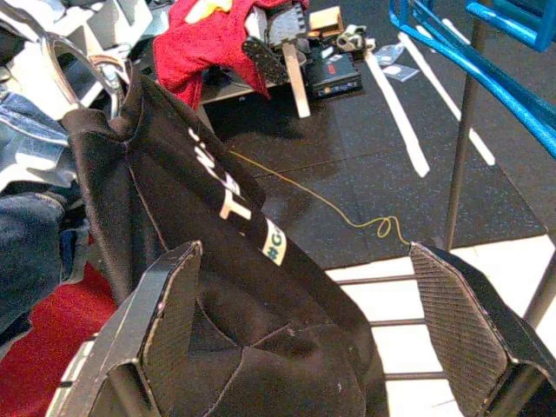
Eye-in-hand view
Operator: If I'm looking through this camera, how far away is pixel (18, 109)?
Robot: 35.9 centimetres.
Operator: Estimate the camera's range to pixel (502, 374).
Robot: 6.8 centimetres.
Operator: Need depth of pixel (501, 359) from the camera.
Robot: 6.7 centimetres.
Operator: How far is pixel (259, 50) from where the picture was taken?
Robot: 104.1 centimetres.
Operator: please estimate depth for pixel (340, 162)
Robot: 122.6 centimetres.
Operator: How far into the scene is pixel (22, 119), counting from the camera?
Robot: 35.2 centimetres.
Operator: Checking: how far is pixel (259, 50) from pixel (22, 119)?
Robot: 80.5 centimetres.
